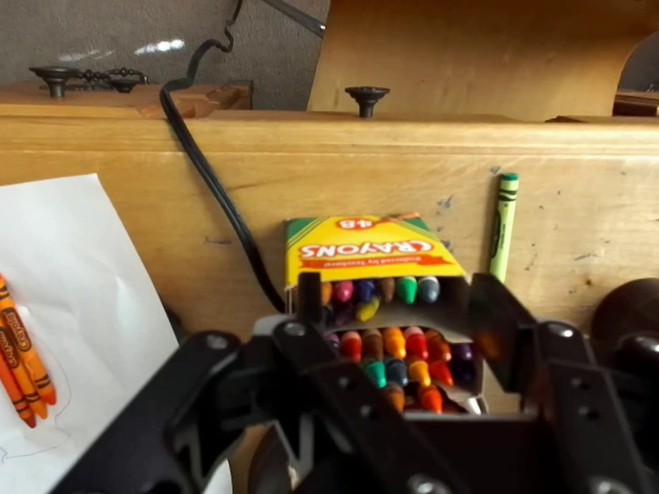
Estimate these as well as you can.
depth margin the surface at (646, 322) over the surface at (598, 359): 15 cm
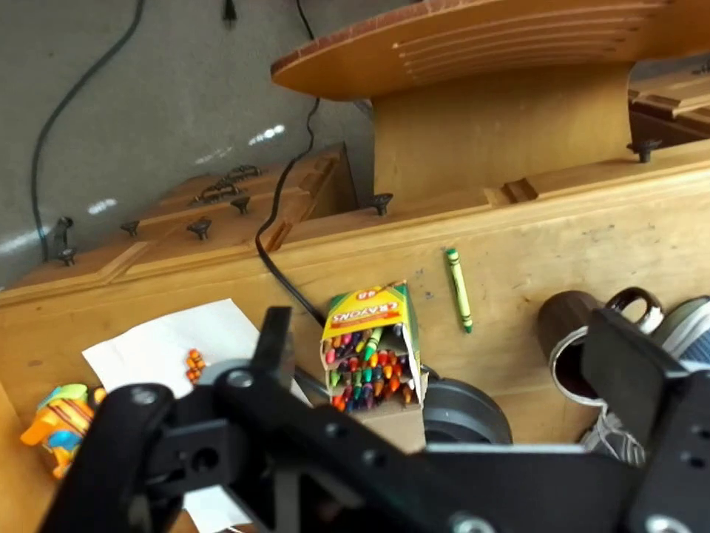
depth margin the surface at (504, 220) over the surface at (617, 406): 35 cm
